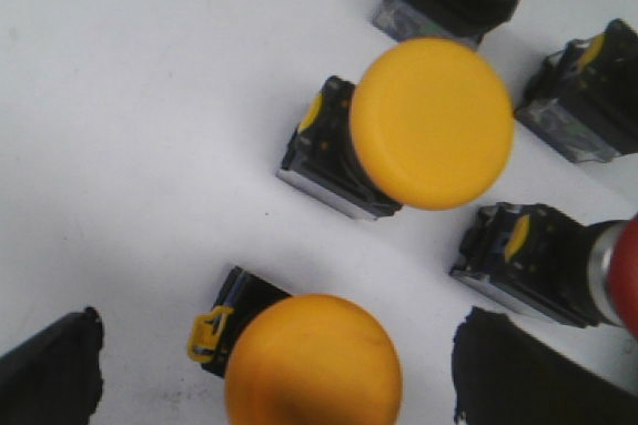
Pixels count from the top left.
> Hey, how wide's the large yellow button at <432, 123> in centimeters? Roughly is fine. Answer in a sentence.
The physical width of the large yellow button at <432, 123> comes out to 4 centimetres.
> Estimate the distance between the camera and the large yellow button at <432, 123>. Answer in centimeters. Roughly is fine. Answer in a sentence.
From the look of it, the large yellow button at <432, 123> is 12 centimetres from the camera.
